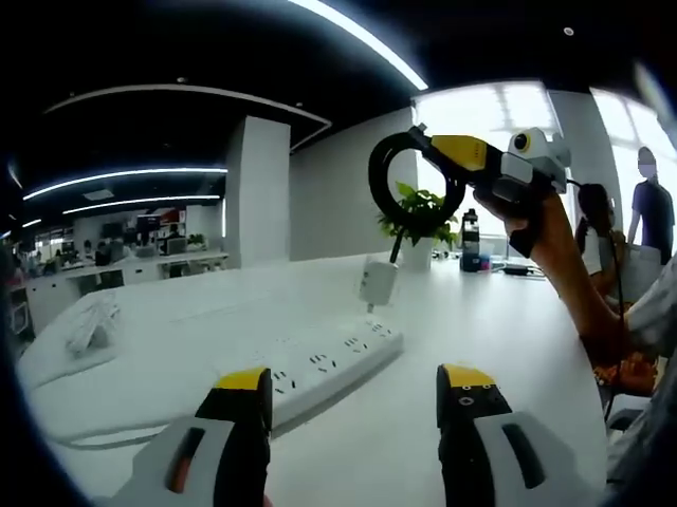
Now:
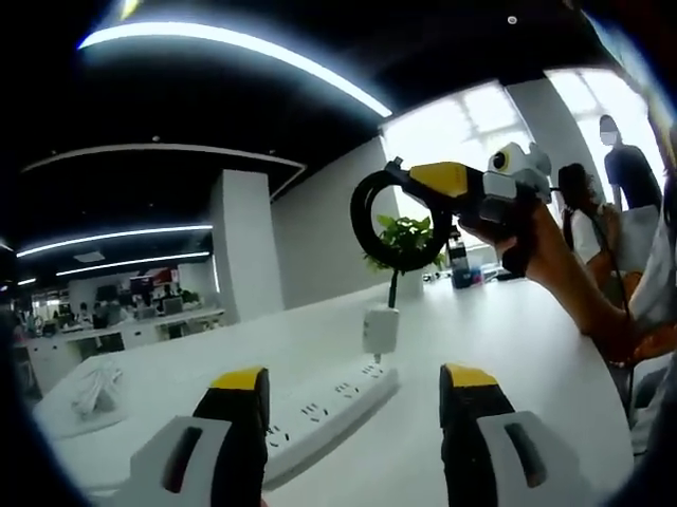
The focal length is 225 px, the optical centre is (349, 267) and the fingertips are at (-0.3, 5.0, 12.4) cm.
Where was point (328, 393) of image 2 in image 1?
[336, 345]
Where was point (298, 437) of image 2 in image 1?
[305, 387]
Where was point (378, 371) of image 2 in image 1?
[386, 331]
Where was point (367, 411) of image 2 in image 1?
[372, 369]
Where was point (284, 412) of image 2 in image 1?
[290, 359]
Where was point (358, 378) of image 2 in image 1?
[365, 335]
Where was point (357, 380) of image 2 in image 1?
[365, 337]
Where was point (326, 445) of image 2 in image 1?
[334, 395]
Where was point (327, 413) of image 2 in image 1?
[335, 365]
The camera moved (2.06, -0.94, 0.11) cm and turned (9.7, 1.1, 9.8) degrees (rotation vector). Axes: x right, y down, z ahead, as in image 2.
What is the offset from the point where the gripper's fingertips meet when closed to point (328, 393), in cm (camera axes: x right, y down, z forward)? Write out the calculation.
In image 1: (336, 345)
Lens distortion: too large to triangulate
Depth by eye: about 19.8 cm
Right of the camera: about -2.1 cm
Down from the camera: about 12.6 cm
Offset = (right, down, depth) - fingertips = (-2.1, 12.6, 19.8) - (-0.3, 5.0, 12.4) = (-1.8, 7.6, 7.4) cm
Would closing now pinch that exact spot? no
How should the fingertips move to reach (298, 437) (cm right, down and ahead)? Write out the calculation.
In image 1: (305, 387)
Lens distortion: too large to triangulate
Depth by eye: about 13.8 cm
Right of the camera: about -4.0 cm
Down from the camera: about 13.7 cm
Offset = (right, down, depth) - fingertips = (-4.0, 13.7, 13.8) - (-0.3, 5.0, 12.4) = (-3.7, 8.7, 1.4) cm
Would closing now pinch that exact spot? no
